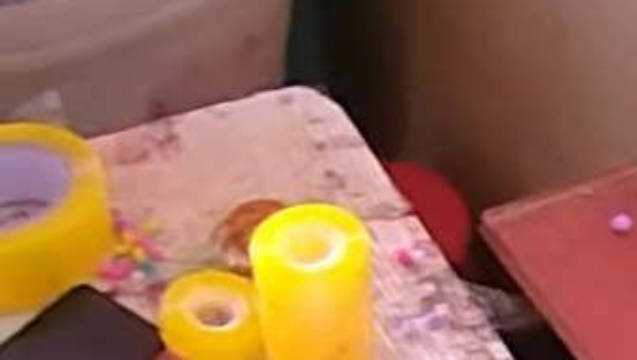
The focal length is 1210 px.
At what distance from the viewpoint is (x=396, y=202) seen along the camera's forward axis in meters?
0.774

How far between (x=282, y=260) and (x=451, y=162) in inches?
47.06

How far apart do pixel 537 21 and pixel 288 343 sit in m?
0.964

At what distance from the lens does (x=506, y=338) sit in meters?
0.704

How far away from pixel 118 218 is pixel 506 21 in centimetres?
89.8

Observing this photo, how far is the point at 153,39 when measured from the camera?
103.4 centimetres

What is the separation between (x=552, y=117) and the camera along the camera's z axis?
1.591 m

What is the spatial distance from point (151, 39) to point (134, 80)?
0.145 feet

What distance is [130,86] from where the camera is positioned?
1058mm

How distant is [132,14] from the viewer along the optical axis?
100.4cm

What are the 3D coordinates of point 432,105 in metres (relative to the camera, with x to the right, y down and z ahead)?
(0.168, -0.109, 1.774)

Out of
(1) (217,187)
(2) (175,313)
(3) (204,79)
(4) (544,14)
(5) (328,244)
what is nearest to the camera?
(5) (328,244)

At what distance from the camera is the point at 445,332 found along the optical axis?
68.4cm

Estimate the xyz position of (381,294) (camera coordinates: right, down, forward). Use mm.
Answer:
(37, 68, 714)

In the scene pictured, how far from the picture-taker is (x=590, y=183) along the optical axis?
30.66 inches

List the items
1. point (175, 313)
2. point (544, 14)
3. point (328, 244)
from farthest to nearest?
point (544, 14)
point (175, 313)
point (328, 244)

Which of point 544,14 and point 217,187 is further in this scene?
point 544,14

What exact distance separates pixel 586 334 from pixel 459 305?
0.085 metres

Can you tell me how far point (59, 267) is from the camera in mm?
712

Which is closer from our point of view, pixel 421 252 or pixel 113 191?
pixel 421 252

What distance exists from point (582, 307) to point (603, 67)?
82.7cm

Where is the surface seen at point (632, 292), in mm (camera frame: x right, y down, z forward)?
(190, 68, 725)

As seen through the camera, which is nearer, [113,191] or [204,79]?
[113,191]
